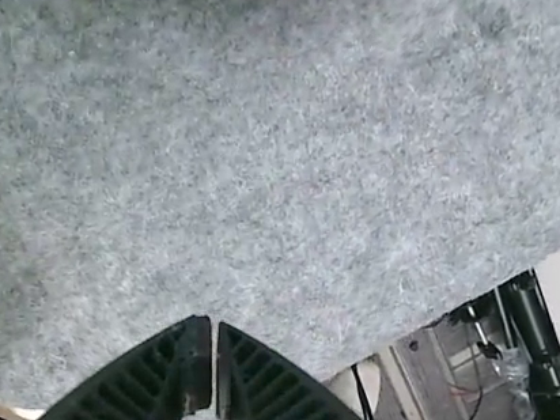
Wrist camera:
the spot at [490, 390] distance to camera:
1157 mm.
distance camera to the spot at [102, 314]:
223 mm.
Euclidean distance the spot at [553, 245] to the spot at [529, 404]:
1041 mm.
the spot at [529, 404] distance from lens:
1178 mm.
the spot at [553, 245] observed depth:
267 mm.
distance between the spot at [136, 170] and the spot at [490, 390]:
1099 mm.
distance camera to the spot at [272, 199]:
231 mm.
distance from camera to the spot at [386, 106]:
235 mm.
